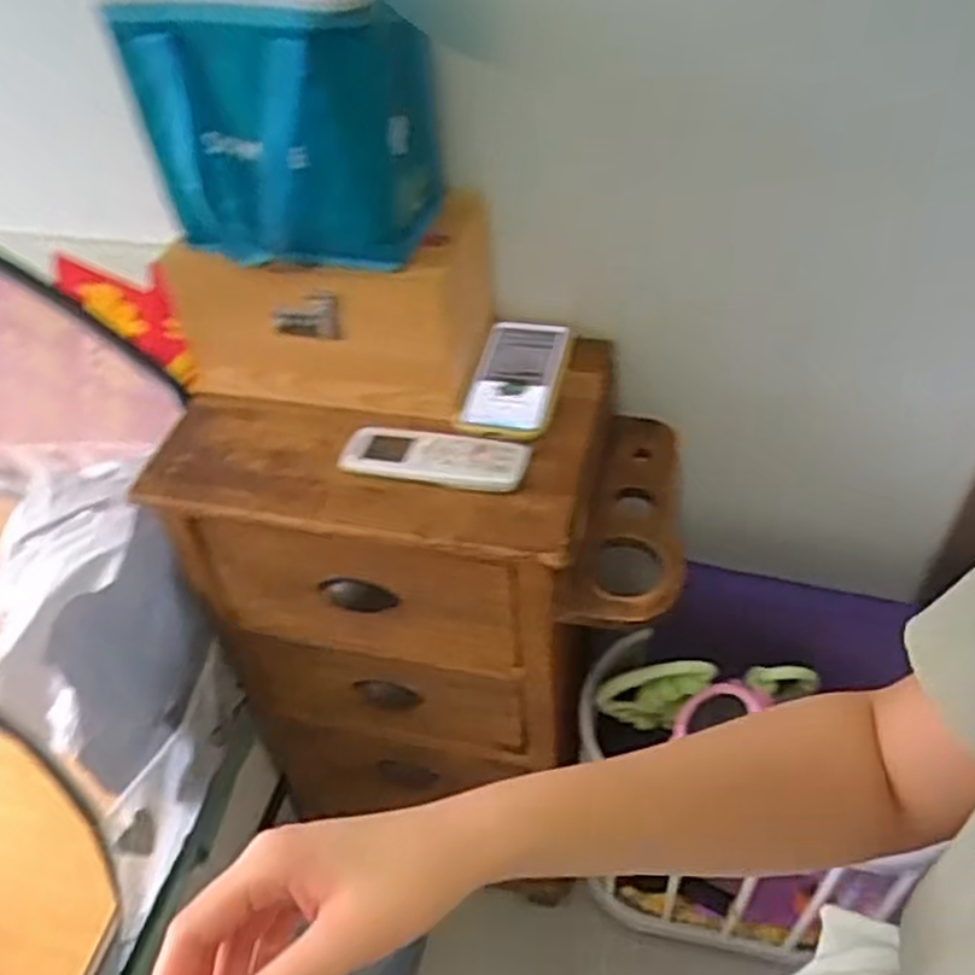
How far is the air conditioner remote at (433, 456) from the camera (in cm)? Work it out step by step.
Opposite edges: (343, 447), (525, 472)
Actual size ≈ 16.0 cm
Size in pixels = √((525 − 343)² + (472 − 447)²) = 184 px
Focal length ≈ 880 px
Distance from the camera = focal length × actual size / size in pixels = 880 × 16.0 / 184 = 76.5 cm
